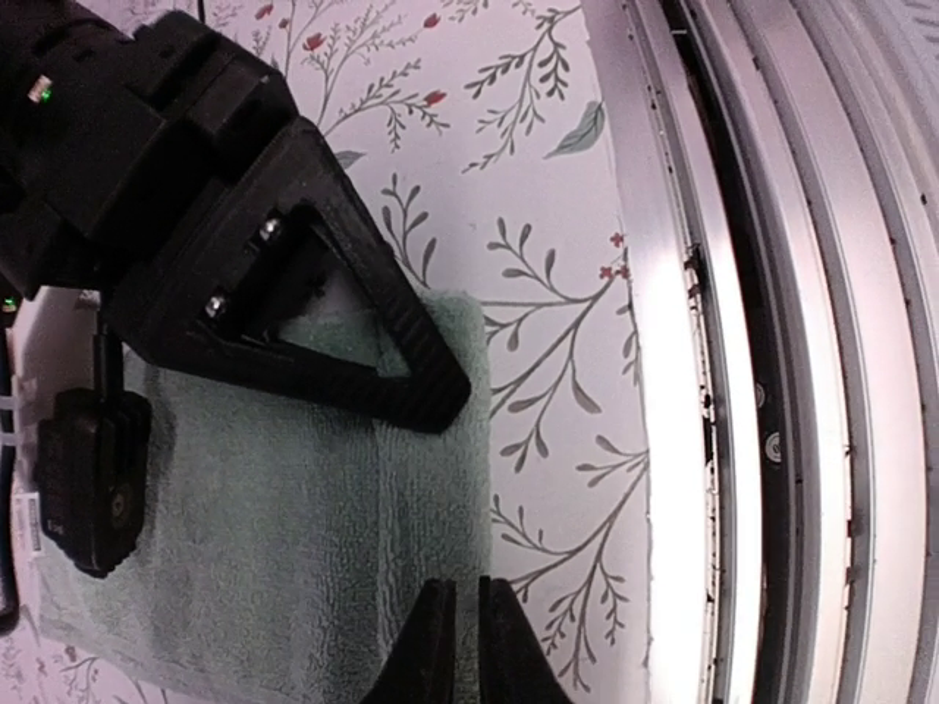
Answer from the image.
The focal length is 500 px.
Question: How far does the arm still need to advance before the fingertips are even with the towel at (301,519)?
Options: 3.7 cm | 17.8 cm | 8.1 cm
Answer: 3.7 cm

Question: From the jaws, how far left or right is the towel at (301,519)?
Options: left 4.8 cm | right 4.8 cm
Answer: left 4.8 cm

